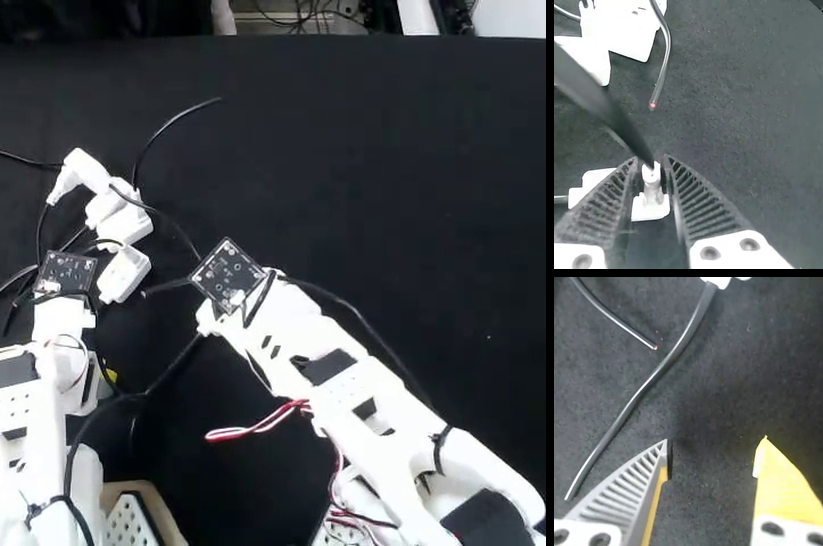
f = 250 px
What is the distance between the camera and the plug at <651, 206>?
Answer:
5.4 inches.
Need depth of point <683, 204> from the camera.
Answer:
3.9 inches.
I want to know how far point <770, 241> is from the camera.
Answer:
7.2 inches.
